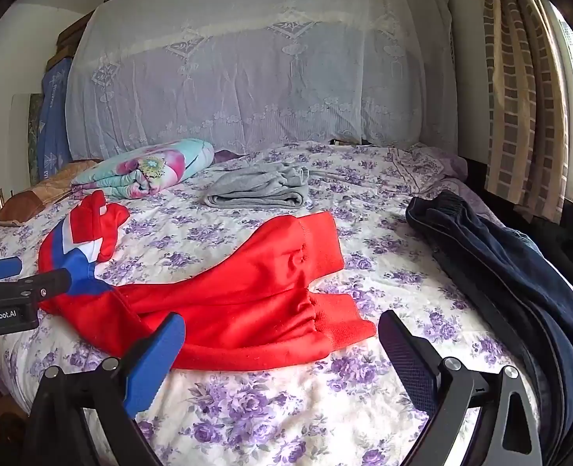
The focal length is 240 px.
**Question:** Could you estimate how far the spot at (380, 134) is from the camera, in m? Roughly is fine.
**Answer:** Around 0.81 m

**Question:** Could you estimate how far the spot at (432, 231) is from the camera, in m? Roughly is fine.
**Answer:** Around 0.36 m

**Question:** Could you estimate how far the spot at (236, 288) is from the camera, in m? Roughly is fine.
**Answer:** Around 0.22 m

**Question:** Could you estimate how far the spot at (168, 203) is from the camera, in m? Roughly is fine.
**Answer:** Around 0.54 m

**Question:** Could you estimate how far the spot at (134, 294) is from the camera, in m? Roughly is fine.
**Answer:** Around 0.21 m

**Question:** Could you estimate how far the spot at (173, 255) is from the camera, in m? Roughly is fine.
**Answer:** Around 0.34 m

